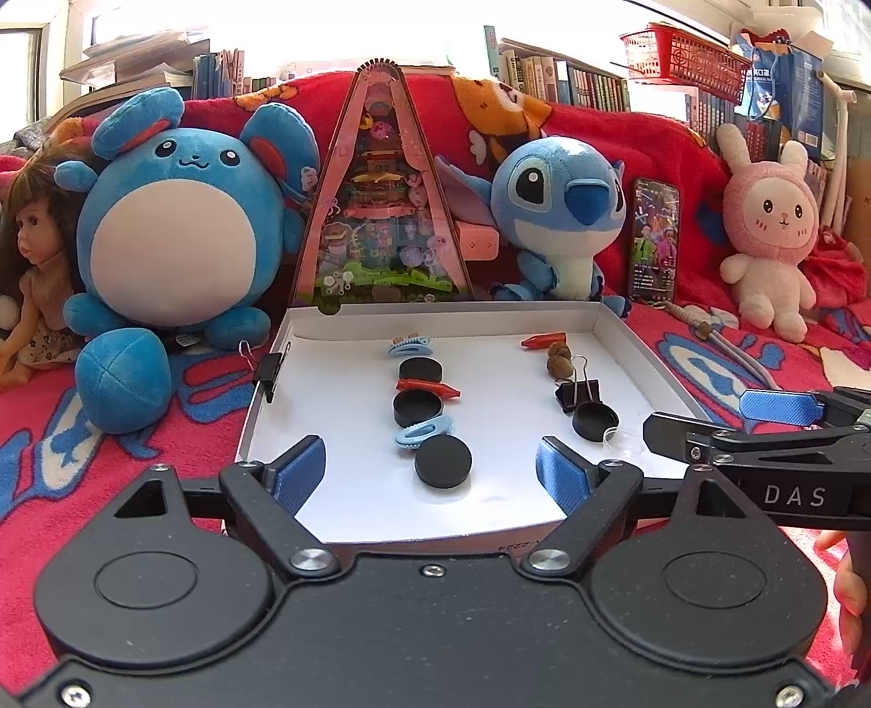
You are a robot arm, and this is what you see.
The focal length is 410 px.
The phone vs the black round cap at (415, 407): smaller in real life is the black round cap.
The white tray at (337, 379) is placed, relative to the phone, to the left in this shot.
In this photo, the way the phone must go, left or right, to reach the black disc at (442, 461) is left.
